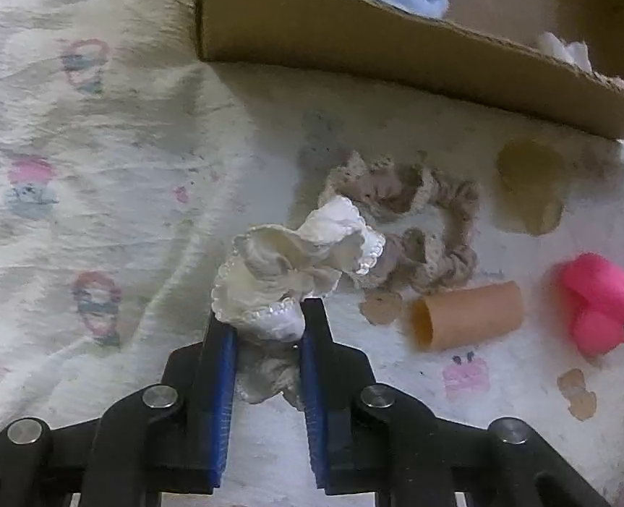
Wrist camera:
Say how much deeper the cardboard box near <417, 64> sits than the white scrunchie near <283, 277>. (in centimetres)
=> 4.0 centimetres
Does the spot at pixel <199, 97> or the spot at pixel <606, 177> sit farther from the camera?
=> The spot at pixel <606, 177>
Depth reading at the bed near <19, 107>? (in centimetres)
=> 14.5 centimetres
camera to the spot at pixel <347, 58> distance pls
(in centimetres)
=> 15.5 centimetres
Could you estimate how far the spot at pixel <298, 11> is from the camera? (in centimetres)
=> 11.0 centimetres
